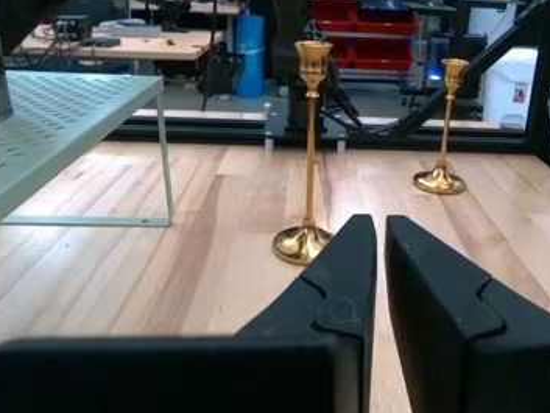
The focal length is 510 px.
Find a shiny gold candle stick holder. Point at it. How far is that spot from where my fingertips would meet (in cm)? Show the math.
Where the fingertips would meet: at (382, 243), depth ≈ 11.0 cm
Shiny gold candle stick holder: at (298, 242), depth ≈ 47.4 cm
Ahead = object depth − fingertip depth = 47.4 − 11.0 = 36.4 cm
Right of the fingertips ≈ -4.5 cm
Down from the fingertips ≈ 6.3 cm
Total distance = √(ahead² + right² + down²) = √(36.4² + (-4.5)² + 6.3²) = 37.2 cm
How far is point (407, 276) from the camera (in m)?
0.083
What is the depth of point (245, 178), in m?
0.637
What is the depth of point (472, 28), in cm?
358.6
